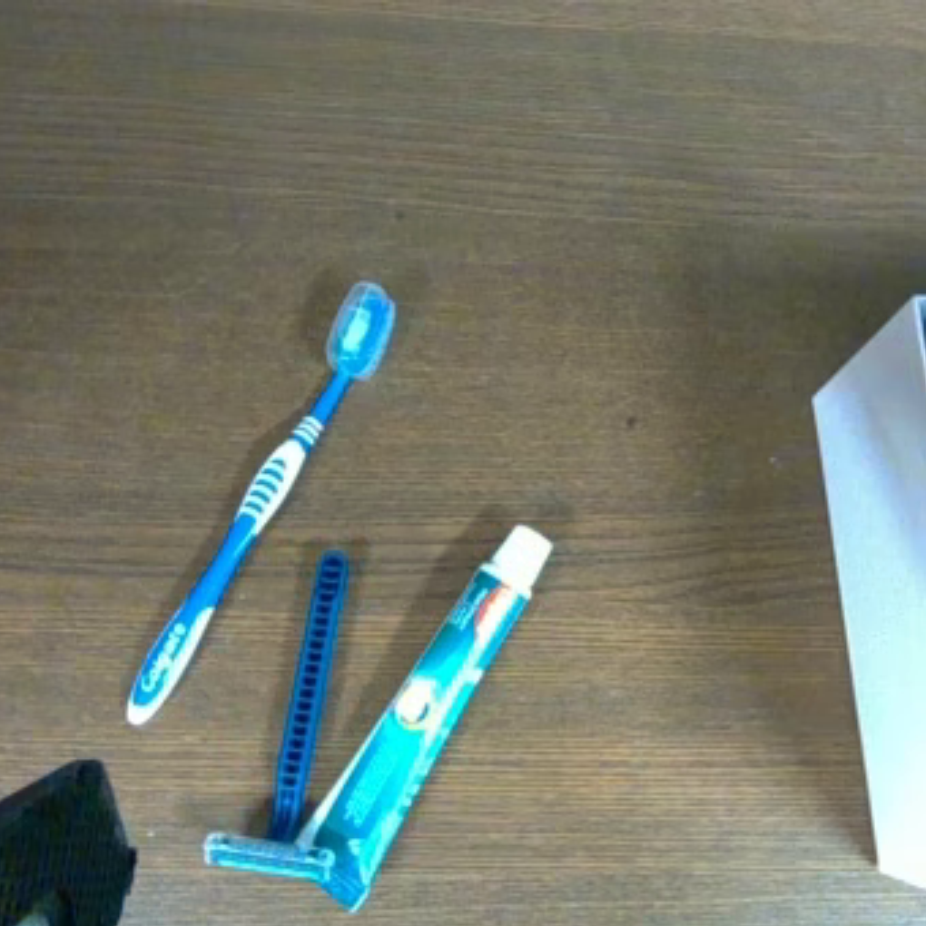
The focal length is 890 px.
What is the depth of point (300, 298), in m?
0.373
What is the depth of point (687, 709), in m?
0.338
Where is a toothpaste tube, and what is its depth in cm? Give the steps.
Location: (352, 829)
Edge pixels: (322, 885), (518, 526)
Size in the image = √((518 − 322)² + (885 − 526)²) = 409 px
Physical size ≈ 14.1 cm
Distance = focal length × physical size ÷ size in the image = 890 × 14.1 ÷ 409 = 30.7 cm
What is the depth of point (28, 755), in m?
0.316
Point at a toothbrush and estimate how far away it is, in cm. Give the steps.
Location: (366, 314)
Edge pixels: (143, 723), (384, 292)
Size in the image = √((384 − 143)² + (723 − 292)²) = 494 px
Physical size ≈ 18.4 cm
Distance = focal length × physical size ÷ size in the image = 890 × 18.4 ÷ 494 = 33.1 cm
